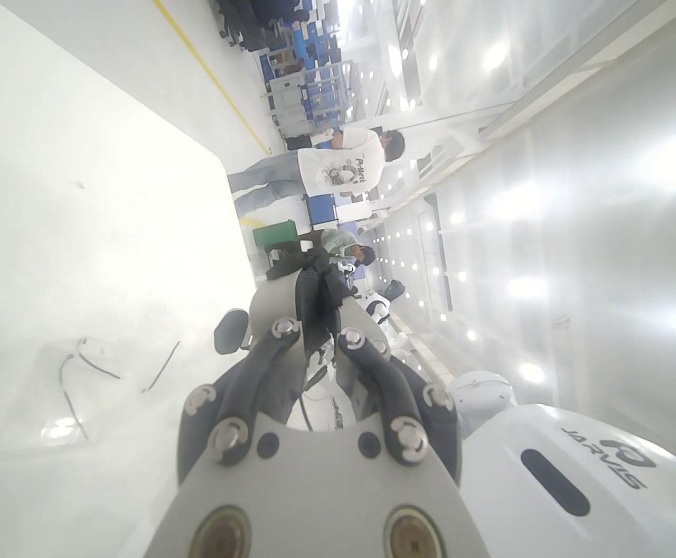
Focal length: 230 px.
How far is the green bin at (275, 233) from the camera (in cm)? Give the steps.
Actual size: about 49.7 cm
Edge pixels: (254, 239), (296, 229)
Size in the image = sqrt((296 - 254)^2 + (239 - 229)^2) = 43 px
Depth = focal length * actual size / size in the image = 230 * 49.7 / 43 = 265.8 cm
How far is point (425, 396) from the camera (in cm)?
7.4
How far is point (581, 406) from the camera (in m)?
3.199
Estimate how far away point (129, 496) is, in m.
0.280
